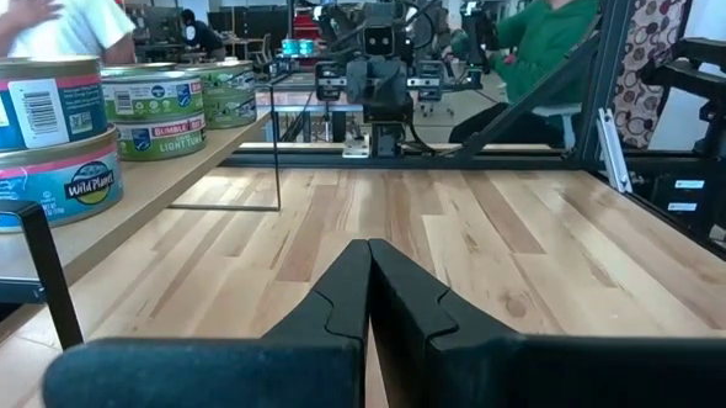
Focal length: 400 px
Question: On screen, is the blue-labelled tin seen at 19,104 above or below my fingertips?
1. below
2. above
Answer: 2

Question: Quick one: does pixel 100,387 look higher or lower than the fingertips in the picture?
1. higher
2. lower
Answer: 2

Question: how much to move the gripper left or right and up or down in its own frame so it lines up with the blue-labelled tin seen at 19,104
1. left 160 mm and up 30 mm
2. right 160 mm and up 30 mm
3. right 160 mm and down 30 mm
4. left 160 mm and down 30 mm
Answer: 1

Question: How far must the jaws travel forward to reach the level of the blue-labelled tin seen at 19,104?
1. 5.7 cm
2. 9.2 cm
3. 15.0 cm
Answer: 2

